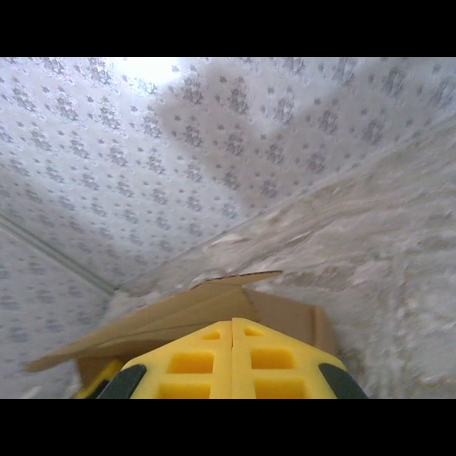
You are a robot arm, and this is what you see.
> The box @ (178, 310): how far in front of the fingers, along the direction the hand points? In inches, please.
4.5
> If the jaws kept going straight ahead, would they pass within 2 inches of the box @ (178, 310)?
No.
